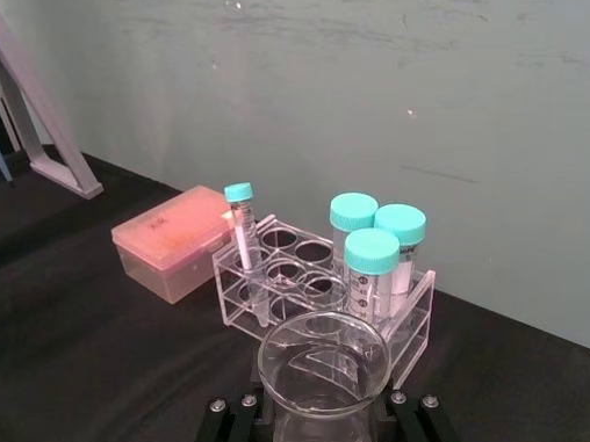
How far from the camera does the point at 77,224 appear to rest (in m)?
0.56

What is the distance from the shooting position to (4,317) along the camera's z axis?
0.43 m

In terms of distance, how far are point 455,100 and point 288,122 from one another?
0.31 m

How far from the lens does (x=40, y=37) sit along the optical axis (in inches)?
48.47

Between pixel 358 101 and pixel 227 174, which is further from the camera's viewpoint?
pixel 227 174

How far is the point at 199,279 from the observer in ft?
1.46

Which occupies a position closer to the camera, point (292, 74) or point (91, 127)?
point (292, 74)

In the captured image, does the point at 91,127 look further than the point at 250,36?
Yes

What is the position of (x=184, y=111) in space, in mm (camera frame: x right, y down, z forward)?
(-245, -242, 996)

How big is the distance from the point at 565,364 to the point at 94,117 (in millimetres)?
1246

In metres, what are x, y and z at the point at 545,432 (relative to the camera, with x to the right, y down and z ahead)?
(0.169, 0.143, 0.317)

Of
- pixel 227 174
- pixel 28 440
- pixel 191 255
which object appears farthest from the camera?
pixel 227 174

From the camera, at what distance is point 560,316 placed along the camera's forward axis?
2.232 feet

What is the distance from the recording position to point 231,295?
15.46 inches

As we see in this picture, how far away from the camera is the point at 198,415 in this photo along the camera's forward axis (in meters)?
0.34

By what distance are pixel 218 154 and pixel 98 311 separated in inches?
23.93

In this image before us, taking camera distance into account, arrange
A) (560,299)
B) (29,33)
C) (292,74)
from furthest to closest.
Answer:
1. (29,33)
2. (292,74)
3. (560,299)

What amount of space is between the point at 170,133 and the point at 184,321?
743 mm

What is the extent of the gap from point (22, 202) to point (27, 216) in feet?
0.15

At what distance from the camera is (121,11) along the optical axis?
96.1cm

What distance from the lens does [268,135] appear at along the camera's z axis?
2.849 ft

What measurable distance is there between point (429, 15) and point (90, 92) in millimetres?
960

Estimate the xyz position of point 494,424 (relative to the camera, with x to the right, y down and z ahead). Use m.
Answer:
(0.138, 0.141, 0.324)
